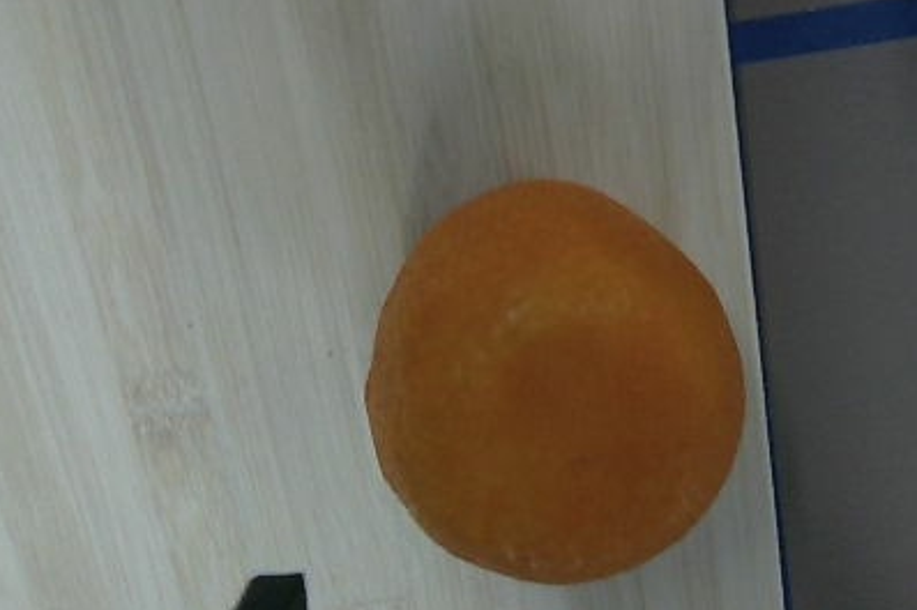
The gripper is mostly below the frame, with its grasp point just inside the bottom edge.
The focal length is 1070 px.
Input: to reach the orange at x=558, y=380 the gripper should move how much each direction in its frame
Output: Left by 1.0 cm, up by 2.7 cm and forward by 2.6 cm
